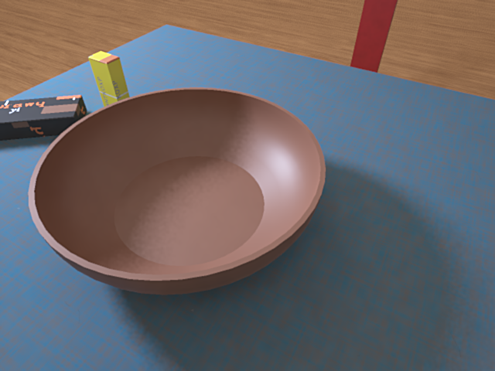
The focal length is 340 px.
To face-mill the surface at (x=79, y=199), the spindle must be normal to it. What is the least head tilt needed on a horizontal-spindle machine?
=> 48 deg.
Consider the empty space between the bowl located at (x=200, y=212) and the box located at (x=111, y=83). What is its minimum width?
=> 5 centimetres.
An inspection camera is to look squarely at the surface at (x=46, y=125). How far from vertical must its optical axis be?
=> 90 deg.
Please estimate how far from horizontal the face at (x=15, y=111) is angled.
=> 0 deg.
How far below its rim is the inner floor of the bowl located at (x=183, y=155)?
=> 5 centimetres.
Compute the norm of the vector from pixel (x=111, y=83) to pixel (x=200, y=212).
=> 17 centimetres.
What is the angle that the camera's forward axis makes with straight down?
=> 46 deg.
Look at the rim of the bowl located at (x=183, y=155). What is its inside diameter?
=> 19 centimetres.
